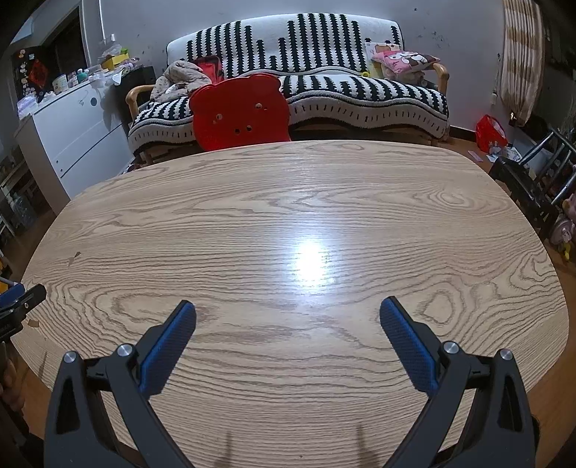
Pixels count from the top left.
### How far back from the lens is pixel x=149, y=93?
The camera is 40.2 in from pixel x=149, y=93.

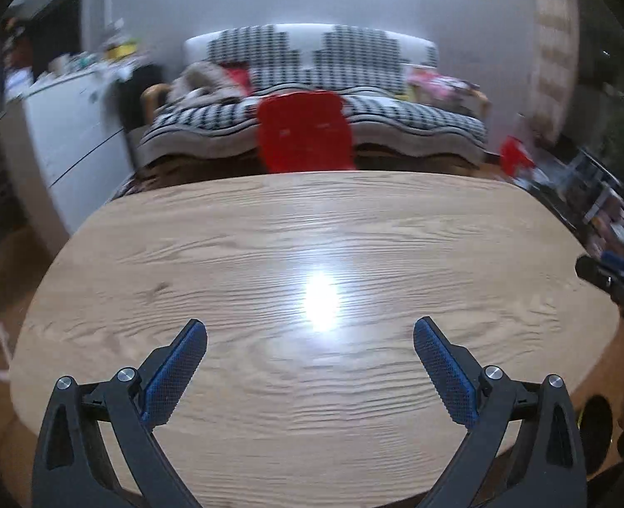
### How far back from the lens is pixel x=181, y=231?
The camera is 14.7 in from pixel x=181, y=231.

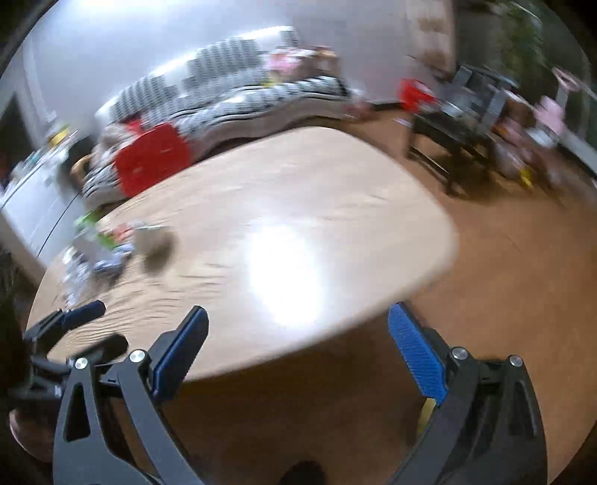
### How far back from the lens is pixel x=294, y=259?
The camera is 10.8 in from pixel x=294, y=259.

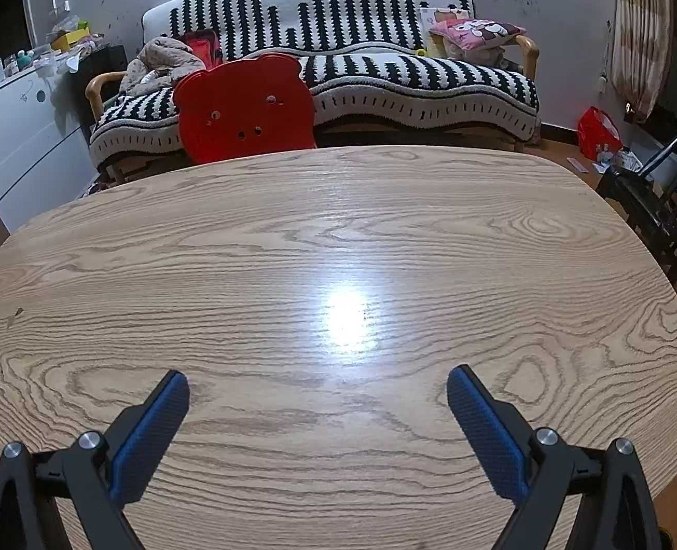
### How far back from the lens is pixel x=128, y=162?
The camera is 37.8 in from pixel x=128, y=162.

